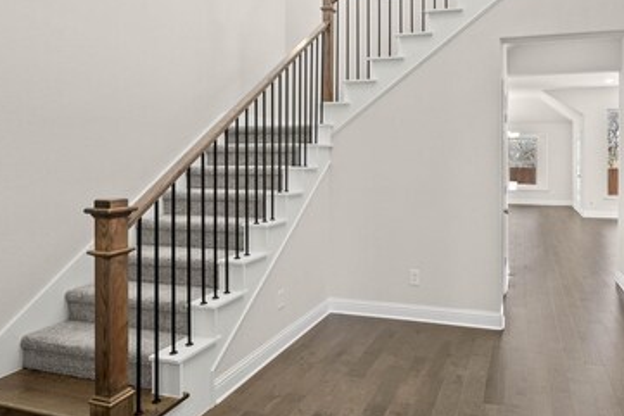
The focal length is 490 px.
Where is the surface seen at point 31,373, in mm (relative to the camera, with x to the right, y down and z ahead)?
(-1430, 851, 3038)

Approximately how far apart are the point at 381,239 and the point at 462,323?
923 millimetres

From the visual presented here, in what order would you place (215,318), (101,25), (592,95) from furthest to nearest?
(592,95), (101,25), (215,318)

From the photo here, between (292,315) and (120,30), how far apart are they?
2298 millimetres

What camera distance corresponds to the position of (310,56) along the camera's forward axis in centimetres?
406

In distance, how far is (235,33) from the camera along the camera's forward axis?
4.72m

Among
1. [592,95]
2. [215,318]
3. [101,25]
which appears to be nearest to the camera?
[215,318]

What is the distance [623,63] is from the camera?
4.40 m

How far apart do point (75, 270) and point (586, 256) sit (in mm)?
5690

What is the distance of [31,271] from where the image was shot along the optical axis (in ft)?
10.3

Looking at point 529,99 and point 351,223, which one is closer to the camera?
point 351,223

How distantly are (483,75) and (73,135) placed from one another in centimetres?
279

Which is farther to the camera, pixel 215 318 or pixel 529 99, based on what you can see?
pixel 529 99

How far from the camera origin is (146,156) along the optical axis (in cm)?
385

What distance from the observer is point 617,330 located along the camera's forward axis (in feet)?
11.5

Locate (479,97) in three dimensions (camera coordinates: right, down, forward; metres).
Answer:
(1.29, -0.85, 3.57)

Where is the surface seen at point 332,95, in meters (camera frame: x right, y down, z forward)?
(0.19, -0.98, 4.25)

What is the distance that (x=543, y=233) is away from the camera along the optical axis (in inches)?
308

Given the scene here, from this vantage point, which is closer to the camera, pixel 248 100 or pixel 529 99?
pixel 248 100

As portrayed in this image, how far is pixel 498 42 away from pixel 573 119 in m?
8.23

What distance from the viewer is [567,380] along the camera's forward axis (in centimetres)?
282

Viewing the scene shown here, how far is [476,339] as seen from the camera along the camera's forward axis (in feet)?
11.7

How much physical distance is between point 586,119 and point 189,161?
9474 mm
